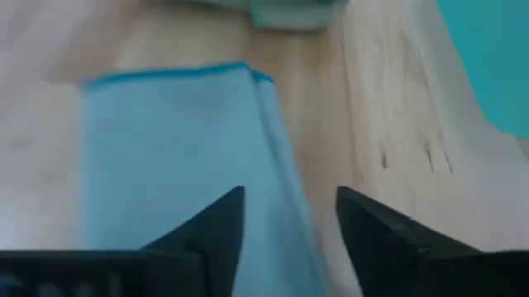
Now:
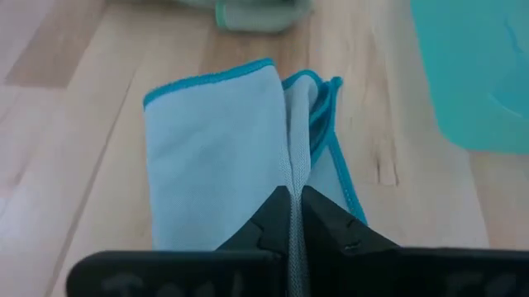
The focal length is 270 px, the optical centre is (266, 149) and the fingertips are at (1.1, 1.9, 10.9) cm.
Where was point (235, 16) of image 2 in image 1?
[273, 14]
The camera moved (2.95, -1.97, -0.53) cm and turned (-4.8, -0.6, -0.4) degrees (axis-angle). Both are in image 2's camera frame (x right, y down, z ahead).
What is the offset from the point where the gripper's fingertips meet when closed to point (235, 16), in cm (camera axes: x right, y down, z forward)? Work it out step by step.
Match in image 1: (273, 14)
Lens distortion: small
Without the rotation = (273, 14) rotated by (4.8, 0.6, 0.4) degrees = (277, -16)
Shift in x = 277 - 235 = 42 px
Pixels from centre = 277 - 266 = 11 px
Depth = (focal length × move right - pixels from centre × move ahead) / shift = (270 × 2.95 - 11 × (-0.53)) / 42 = (796.5 - (-5.83)) / 42 = 802.33 / 42 = 19.1 cm
Right of the camera ≈ -2.2 cm
Down from the camera ≈ -9.6 cm
Offset = (right, down, depth) - fingertips = (-2.2, -9.6, 19.1) - (1.1, 1.9, 10.9) = (-3.3, -11.5, 8.2) cm
Would the fingertips close on that exact spot? no
